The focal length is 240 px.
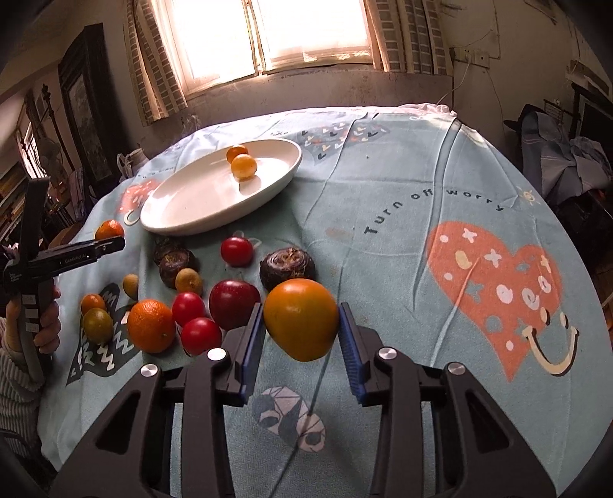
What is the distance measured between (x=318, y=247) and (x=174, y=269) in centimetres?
14.2

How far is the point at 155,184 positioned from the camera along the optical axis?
16.17 inches

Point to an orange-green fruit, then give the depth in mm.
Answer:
[300,317], 105 mm

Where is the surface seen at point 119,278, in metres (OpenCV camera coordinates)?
(-0.248, 0.038, 0.245)

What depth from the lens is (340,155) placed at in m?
0.337

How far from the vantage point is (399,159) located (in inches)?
11.48

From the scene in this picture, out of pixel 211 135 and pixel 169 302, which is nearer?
pixel 169 302

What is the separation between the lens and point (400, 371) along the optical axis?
2.63 inches

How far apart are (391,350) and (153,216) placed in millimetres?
351

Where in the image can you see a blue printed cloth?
(383, 191)

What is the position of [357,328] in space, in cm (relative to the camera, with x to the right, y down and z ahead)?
(2.3, 3.4, 9.7)

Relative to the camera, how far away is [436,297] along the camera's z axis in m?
0.146

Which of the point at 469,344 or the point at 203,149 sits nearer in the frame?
the point at 469,344

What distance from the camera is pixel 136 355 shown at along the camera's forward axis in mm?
160

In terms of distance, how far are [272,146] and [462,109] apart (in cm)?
101.6

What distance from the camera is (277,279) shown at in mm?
176

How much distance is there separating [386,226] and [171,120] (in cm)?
151.6

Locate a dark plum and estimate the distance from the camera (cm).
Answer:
(234, 302), 15.3 cm

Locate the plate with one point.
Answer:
(184,218)

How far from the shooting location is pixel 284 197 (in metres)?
0.280

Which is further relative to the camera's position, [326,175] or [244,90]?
[244,90]
